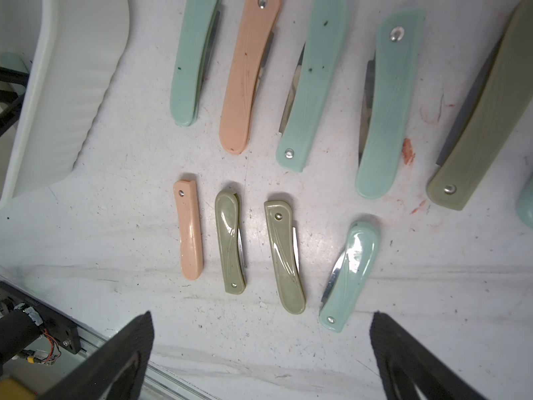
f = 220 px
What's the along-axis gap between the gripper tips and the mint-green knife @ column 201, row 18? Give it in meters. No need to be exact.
Estimated 0.12 m.
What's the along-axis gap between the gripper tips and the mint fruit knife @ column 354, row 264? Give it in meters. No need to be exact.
Estimated 0.07 m.
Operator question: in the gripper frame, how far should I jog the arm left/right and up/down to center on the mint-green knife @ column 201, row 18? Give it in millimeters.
The gripper should go 40 mm left and 121 mm up.
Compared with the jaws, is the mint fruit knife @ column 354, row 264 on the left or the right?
Right, I think.
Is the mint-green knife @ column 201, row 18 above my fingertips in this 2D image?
Yes.
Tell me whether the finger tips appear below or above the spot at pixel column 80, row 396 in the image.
In the image, the finger tips are above the spot at pixel column 80, row 396.
